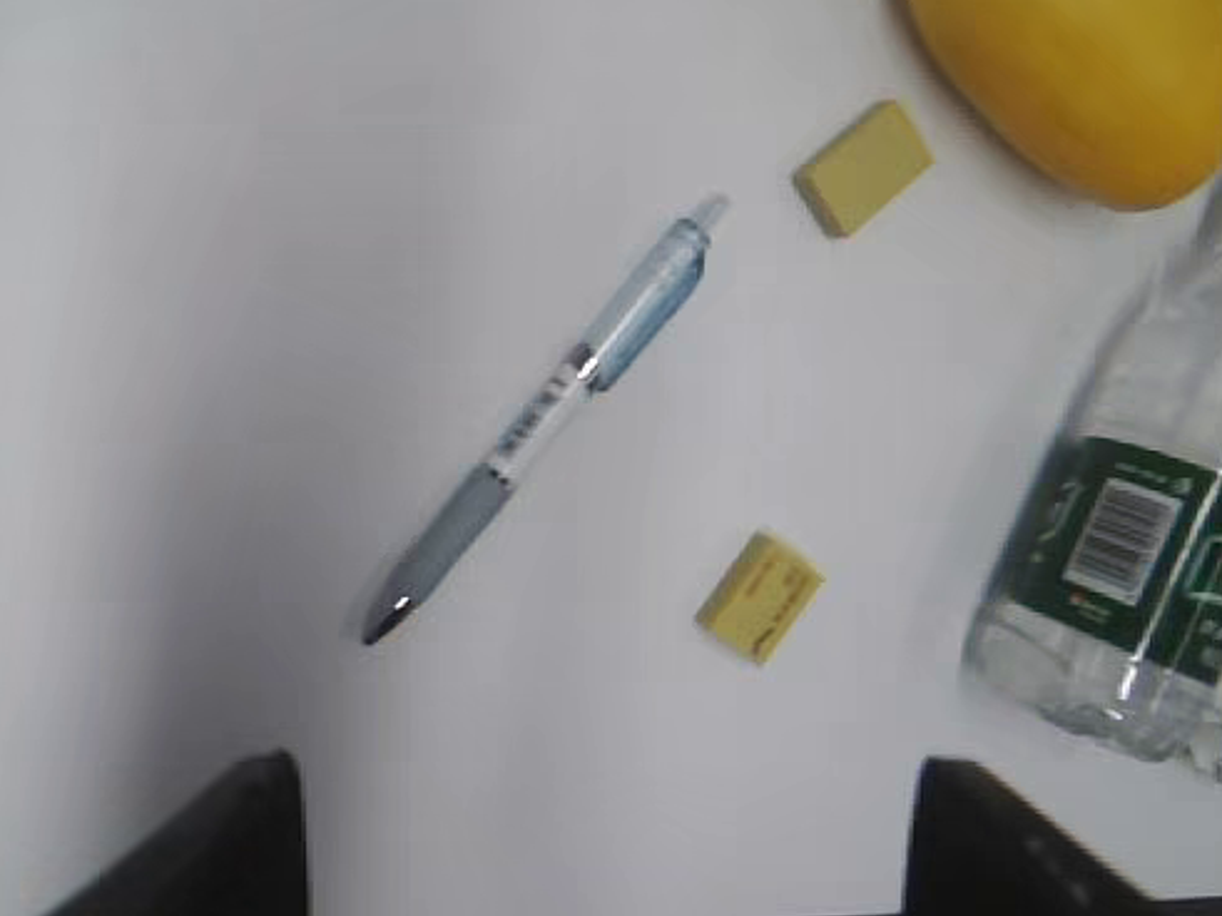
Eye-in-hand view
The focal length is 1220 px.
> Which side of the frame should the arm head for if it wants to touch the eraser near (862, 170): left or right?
Right
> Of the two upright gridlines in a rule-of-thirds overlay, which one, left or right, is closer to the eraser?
Right
